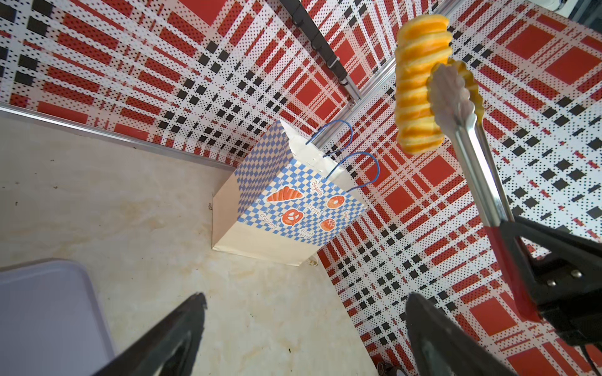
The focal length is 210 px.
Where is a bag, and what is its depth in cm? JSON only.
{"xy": [287, 201], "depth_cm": 44.7}
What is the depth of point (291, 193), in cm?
43.4
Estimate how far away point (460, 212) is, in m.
0.614
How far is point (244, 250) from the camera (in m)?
0.512
